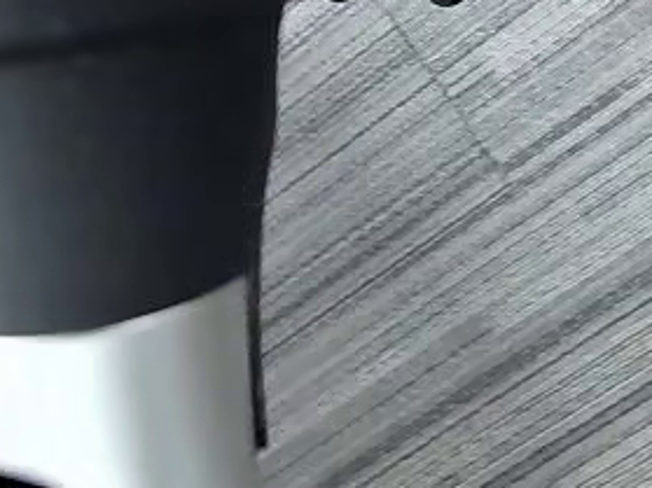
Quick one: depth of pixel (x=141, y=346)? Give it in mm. About 62mm from the camera.
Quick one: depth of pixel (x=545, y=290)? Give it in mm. About 578mm from the camera.
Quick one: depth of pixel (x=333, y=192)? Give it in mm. About 643mm from the camera.
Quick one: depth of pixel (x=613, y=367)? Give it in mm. About 558mm from the camera.
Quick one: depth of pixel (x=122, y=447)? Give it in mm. About 65mm from the camera.
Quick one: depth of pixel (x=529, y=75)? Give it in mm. About 589mm from the camera.
